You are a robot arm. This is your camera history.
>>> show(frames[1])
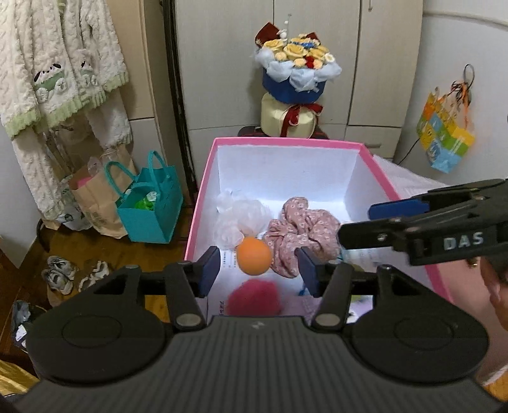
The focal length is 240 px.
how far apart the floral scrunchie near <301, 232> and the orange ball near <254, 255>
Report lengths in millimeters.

60 millimetres

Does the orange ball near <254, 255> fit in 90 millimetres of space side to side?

yes

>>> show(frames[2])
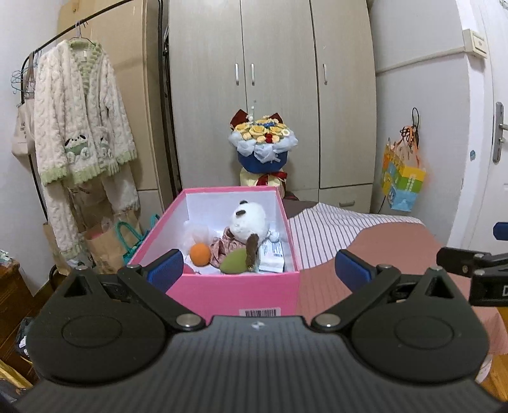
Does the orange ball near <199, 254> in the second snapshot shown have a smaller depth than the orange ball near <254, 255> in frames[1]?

no

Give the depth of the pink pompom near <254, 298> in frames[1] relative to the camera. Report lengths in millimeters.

236 millimetres

